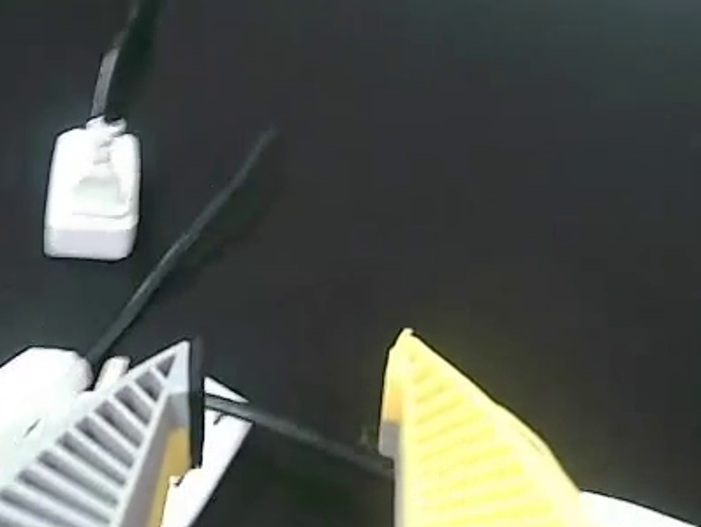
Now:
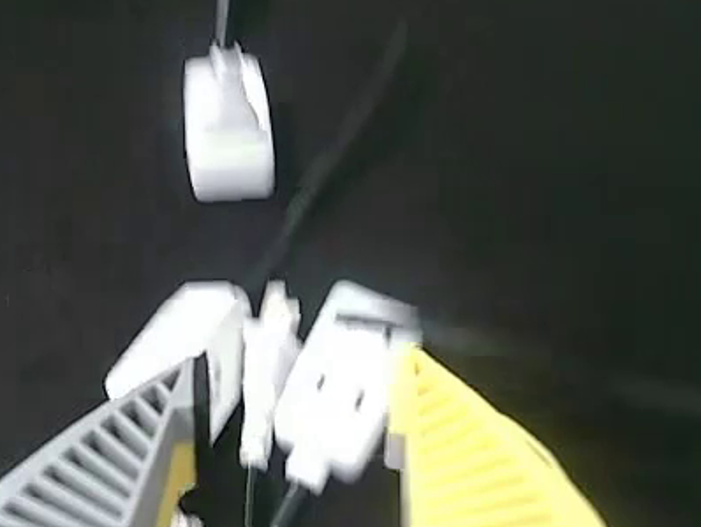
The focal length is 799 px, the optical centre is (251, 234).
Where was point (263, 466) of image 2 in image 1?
out of view
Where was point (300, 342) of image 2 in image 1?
hidden
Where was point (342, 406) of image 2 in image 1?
hidden
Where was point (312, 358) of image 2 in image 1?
hidden
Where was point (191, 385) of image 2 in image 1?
on the gripper
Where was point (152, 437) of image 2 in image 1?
on the gripper
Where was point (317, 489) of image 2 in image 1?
out of view
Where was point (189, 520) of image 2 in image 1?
out of view
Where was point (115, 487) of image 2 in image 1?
on the gripper
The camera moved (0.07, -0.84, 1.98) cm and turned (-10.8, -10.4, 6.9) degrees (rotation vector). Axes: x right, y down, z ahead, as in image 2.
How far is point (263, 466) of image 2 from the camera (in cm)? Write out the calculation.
Match in image 1: out of view, so can't triangulate
Estimated depth ≈ 22.5 cm
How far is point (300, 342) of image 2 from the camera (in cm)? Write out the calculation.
Match in image 1: hidden, so can't triangulate
Estimated depth ≈ 23.9 cm
